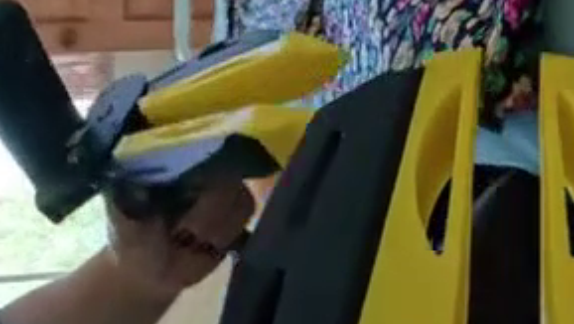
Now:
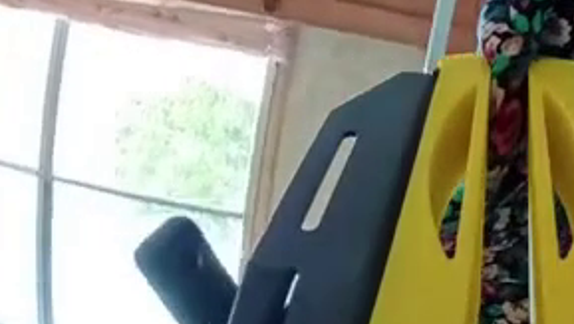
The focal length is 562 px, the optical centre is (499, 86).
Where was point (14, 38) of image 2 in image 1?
out of view
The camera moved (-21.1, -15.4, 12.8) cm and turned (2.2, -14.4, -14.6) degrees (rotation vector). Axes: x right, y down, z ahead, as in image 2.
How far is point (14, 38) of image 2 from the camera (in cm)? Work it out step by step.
Same point in image 1: out of view, so can't triangulate
Estimated depth ≈ 244.1 cm
